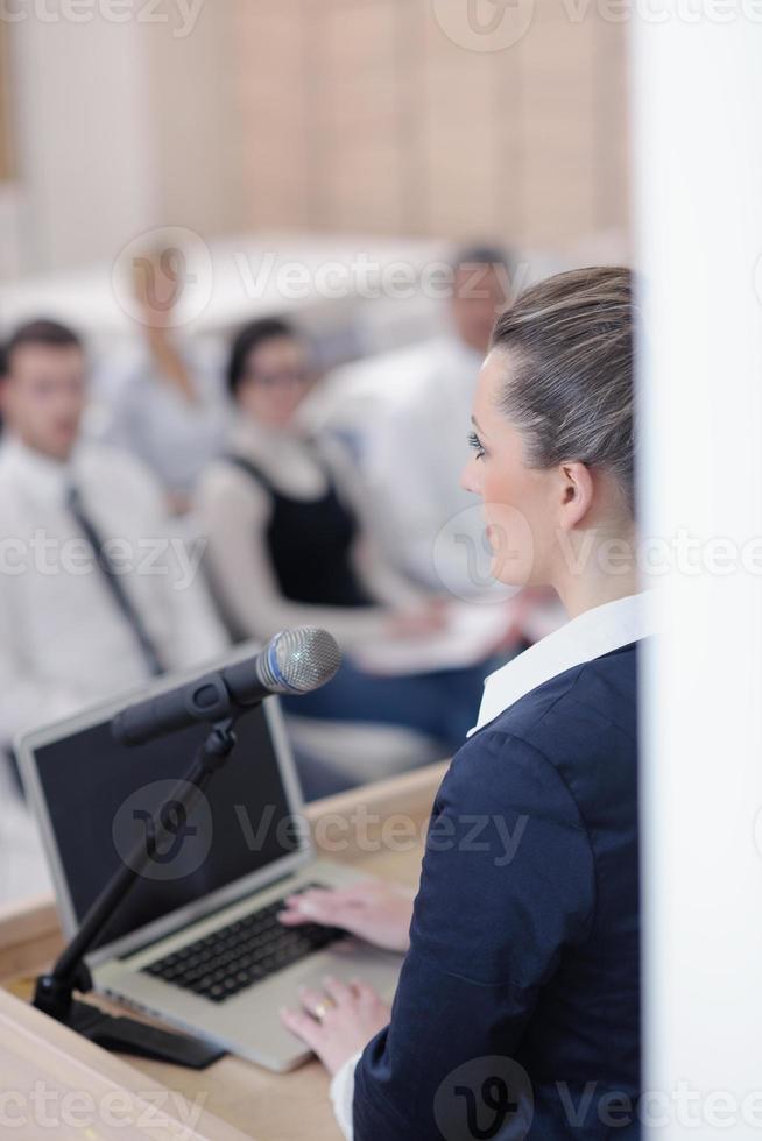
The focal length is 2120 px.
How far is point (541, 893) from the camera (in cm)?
164.5
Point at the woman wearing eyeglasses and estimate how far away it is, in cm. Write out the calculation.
Location: (316, 548)
Edge pixels: (232, 346), (442, 755)
Size in the image = sqrt((442 - 232)^2 + (755 - 346)^2) = 460 px
Actual size: about 80.2 cm
Distance = focal length * actual size / size in the image = 2120 * 80.2 / 460 = 369.6 cm
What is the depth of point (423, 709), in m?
3.51
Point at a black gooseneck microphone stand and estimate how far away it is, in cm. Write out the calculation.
Location: (100, 915)
Edge pixels: (100, 1044), (216, 723)
Size in the image = sqrt((216 - 100)^2 + (1044 - 723)^2) = 341 px
Actual size: about 31.4 cm
Distance = focal length * actual size / size in the image = 2120 * 31.4 / 341 = 195.2 cm
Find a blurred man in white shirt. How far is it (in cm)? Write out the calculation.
Location: (436, 434)
Edge pixels: (415, 578), (467, 249)
Size in the image = sqrt((467 - 415)^2 + (578 - 249)^2) = 333 px
Actual size: about 65.7 cm
Distance = focal length * actual size / size in the image = 2120 * 65.7 / 333 = 418.3 cm
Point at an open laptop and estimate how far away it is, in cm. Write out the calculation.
Location: (195, 877)
Edge pixels: (65, 723), (307, 1055)
Size in the image = sqrt((307 - 65)^2 + (1055 - 723)^2) = 411 px
Actual size: about 40.4 cm
Distance = focal length * actual size / size in the image = 2120 * 40.4 / 411 = 208.4 cm
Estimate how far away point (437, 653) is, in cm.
356.7
